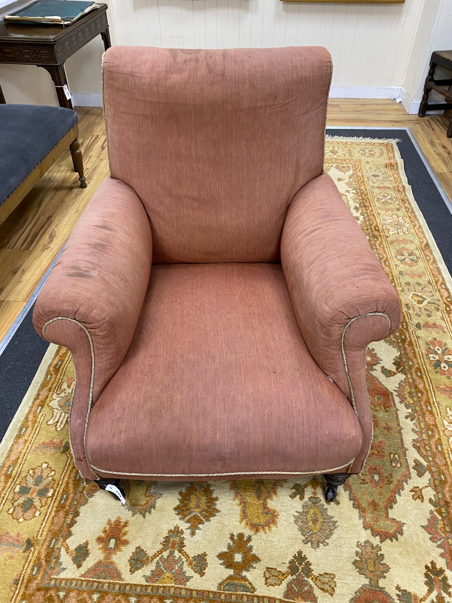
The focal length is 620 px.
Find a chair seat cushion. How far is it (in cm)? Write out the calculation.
Pixel: (220, 384)
Edges: (112, 379), (348, 401)
Span in the image = √((348 - 112)² + (401 - 379)²) = 237 px
True span ≈ 50.5 cm
Distance from the camera = focal length · true span / span in the image = 620 · 50.5 / 237 = 132.1 cm
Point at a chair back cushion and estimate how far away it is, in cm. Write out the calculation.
Pixel: (216, 142)
Edges: (187, 262), (238, 48)
Span in the image = √((238 - 187)² + (262 - 48)²) = 220 px
True span ≈ 55.6 cm
Distance from the camera = focal length · true span / span in the image = 620 · 55.6 / 220 = 156.7 cm
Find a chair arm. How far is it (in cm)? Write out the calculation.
Pixel: (98, 296)
Edges: (81, 472), (117, 180)
Span in the image = √((117 - 81)² + (472 - 180)²) = 294 px
True span ≈ 63.1 cm
Distance from the camera = focal length · true span / span in the image = 620 · 63.1 / 294 = 133.1 cm
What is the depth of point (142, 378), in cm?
132.3
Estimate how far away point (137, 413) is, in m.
1.27
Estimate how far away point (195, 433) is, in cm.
126.3
